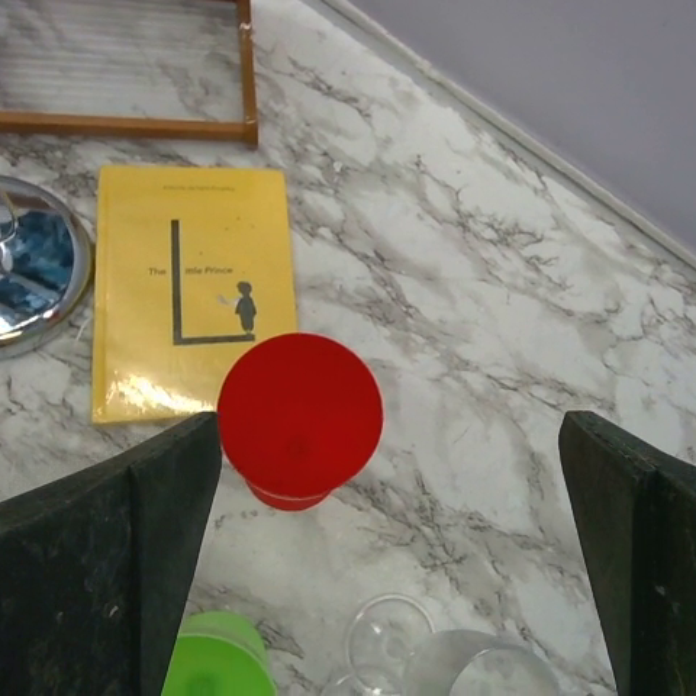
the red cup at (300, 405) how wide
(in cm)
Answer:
8.2 cm
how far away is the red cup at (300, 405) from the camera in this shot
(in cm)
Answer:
28.6 cm
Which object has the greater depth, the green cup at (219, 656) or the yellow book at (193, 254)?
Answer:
The yellow book
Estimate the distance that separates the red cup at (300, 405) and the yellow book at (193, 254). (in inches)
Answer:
9.2 in
